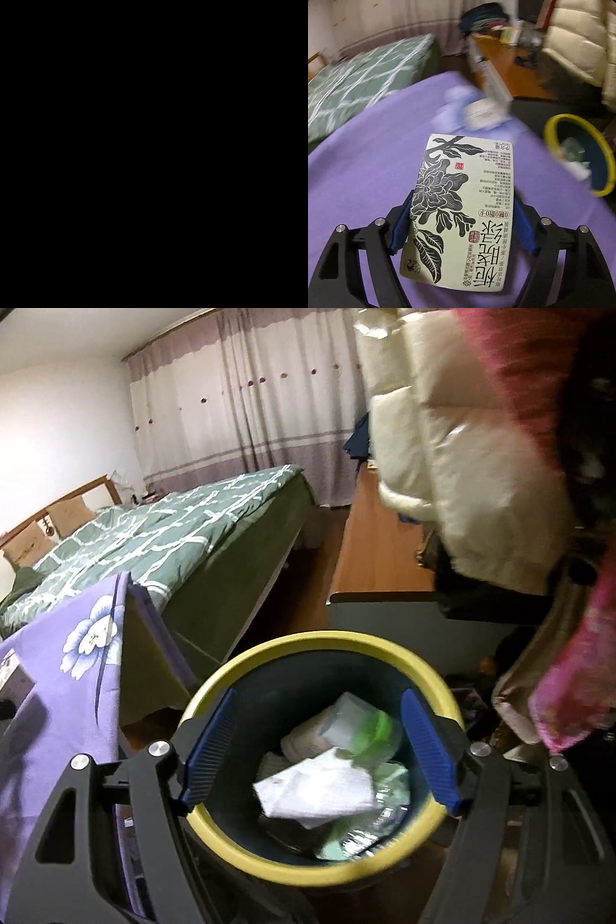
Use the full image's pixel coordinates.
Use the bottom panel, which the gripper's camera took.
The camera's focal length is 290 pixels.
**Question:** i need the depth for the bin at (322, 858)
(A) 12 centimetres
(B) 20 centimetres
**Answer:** B

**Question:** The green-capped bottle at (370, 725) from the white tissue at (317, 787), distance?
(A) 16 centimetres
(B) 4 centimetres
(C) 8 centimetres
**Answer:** C

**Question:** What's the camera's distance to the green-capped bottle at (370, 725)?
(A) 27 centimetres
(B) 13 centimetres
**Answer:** A

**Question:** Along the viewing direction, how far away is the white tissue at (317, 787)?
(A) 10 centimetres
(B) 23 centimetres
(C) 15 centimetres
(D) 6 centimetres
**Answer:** B

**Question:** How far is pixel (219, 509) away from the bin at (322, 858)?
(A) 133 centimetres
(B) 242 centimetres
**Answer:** A

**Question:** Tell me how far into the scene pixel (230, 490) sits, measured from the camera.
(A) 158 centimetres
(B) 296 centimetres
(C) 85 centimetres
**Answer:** A

